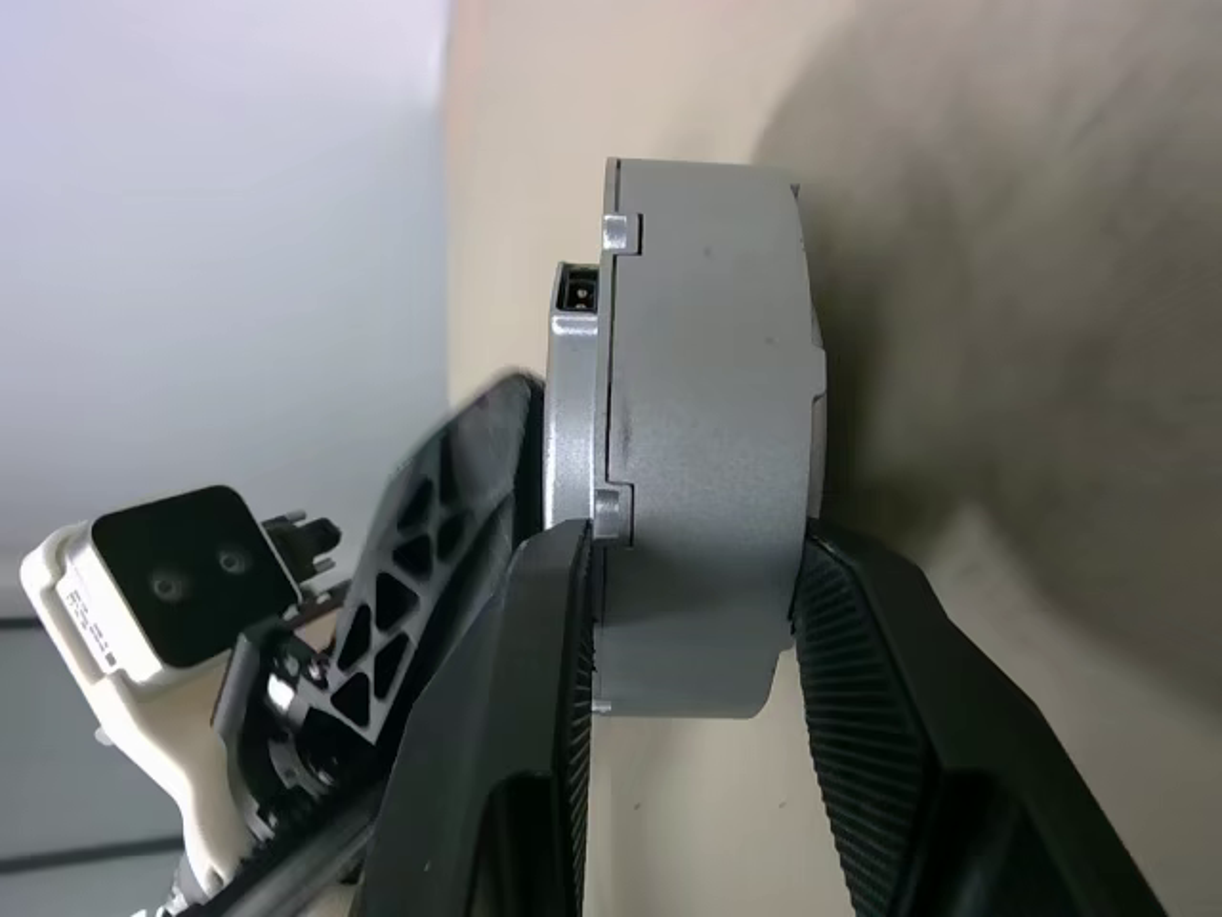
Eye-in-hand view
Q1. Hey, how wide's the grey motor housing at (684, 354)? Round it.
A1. ~3cm

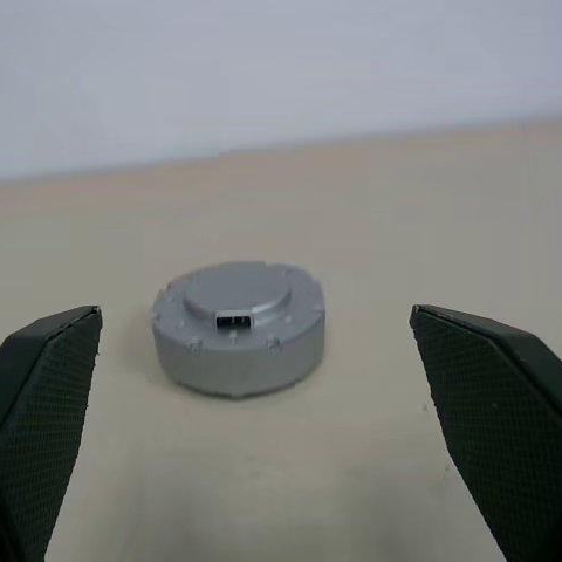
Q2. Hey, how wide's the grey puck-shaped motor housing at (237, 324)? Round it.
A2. ~8cm

